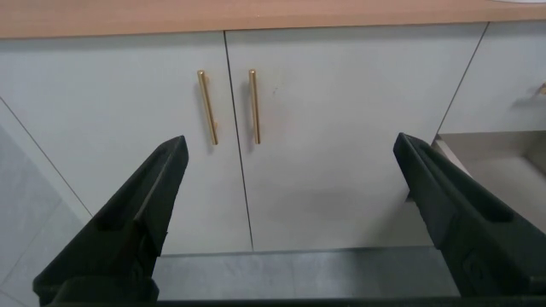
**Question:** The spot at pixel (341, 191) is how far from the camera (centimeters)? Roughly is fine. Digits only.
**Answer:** 63

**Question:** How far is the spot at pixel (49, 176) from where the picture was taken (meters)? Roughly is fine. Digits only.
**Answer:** 0.57

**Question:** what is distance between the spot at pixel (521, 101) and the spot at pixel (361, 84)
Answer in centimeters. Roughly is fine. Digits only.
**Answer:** 30

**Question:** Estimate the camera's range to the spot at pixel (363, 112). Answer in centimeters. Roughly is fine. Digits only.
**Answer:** 48

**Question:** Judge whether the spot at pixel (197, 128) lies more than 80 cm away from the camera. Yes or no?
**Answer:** no

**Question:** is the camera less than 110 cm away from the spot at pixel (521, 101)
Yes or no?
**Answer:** yes

